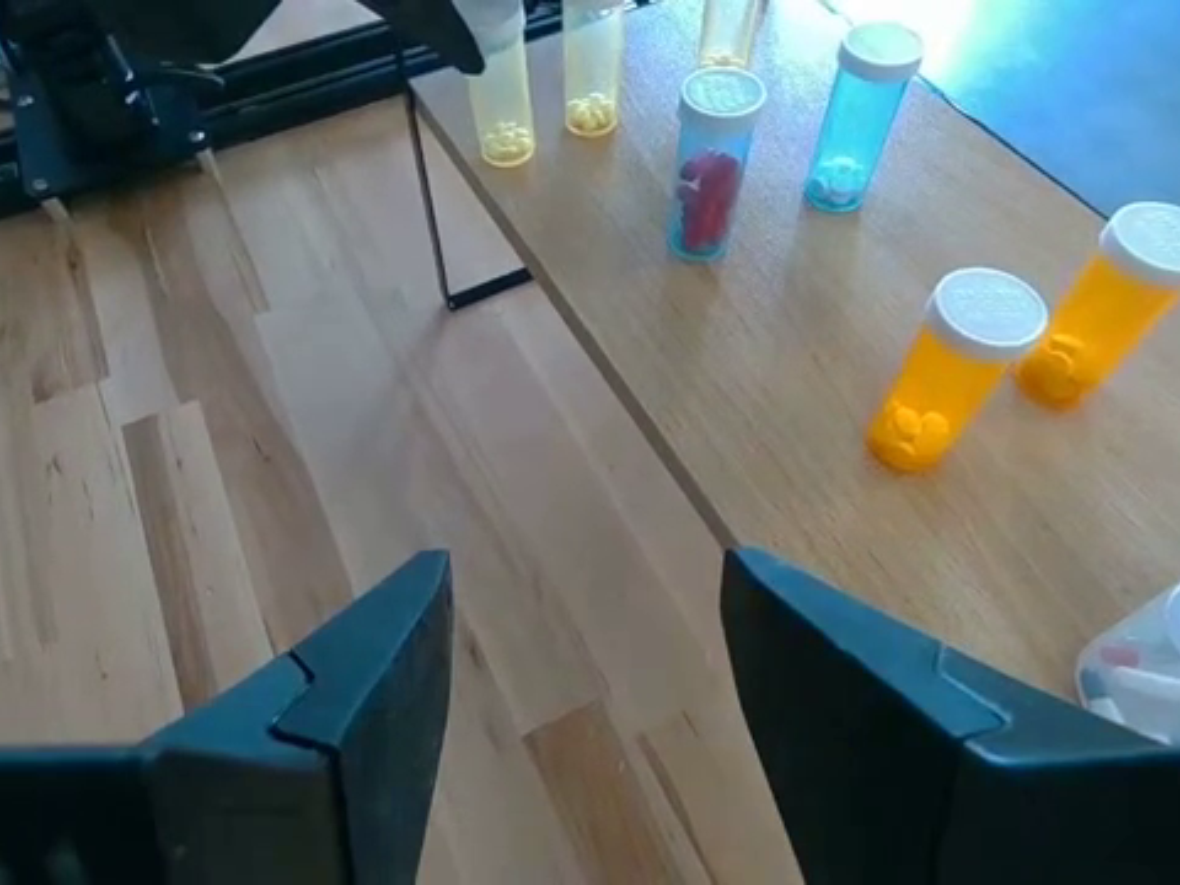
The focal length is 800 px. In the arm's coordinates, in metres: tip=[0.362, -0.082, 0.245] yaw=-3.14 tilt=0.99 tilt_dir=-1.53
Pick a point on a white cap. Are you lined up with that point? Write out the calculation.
White cap: at (1161, 242)
Spot straight below the gripper: (590, 870)
Gap right in the image ≈ 0.150 m
Gap up in the image ≈ 0.113 m
Image right, in the arm's axes = (cos(yaw), sin(yaw)) = (cos(-3.14), sin(-3.14)) = (-1.000, -0.002)
Image up, in the arm's axes = (-sin(yaw), cos(yaw)) = (0.002, -1.000)
Move = gap right × image right + gap up × image up = 0.150 × (-1.000, -0.002) + 0.113 × (0.002, -1.000) = (-0.150, -0.113) m
Target = tip + move = (0.362, -0.082) + (-0.150, -0.113) = (0.212, -0.195) m
Distance to move = √((-0.150)² + (-0.113)²) = 0.188 m
Lined up (within 0.02 m)? 0.188 ≥ 0.02, so no
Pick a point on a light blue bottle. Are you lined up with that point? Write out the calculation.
Light blue bottle: at (883, 47)
Spot straight below the gripper: (590, 870)
Gap right in the image ≈ 0.102 m
Gap up in the image ≈ 0.205 m
Image right, in the arm's axes = (cos(yaw), sin(yaw)) = (cos(-3.14), sin(-3.14)) = (-1.000, -0.002)
Image up, in the arm's axes = (-sin(yaw), cos(yaw)) = (0.002, -1.000)
Move = gap right × image right + gap up × image up = 0.102 × (-1.000, -0.002) + 0.205 × (0.002, -1.000) = (-0.102, -0.205) m
Target = tip + move = (0.362, -0.082) + (-0.102, -0.205) = (0.260, -0.287) m
Distance to move = √((-0.102)² + (-0.205)²) = 0.229 m
Lined up (within 0.02 m)? 0.229 ≥ 0.02, so no
